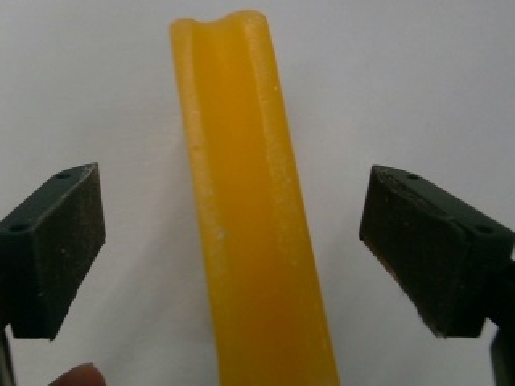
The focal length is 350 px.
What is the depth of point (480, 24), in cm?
17.4
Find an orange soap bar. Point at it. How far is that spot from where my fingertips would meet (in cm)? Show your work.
Where the fingertips would meet: at (226, 178), depth ≈ 10.8 cm
Orange soap bar: at (274, 343), depth ≈ 8.8 cm
Ahead = object depth - fingertip depth = 8.8 - 10.8 = -2.0 cm
Right of the fingertips ≈ 1.1 cm
Down from the fingertips ≈ 4.3 cm
Distance = sqrt(ahead^2 + right^2 + down^2) = sqrt((-2.0)^2 + 1.1^2 + 4.3^2) = 4.9 cm
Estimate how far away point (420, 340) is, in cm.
15.2
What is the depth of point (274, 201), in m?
0.094
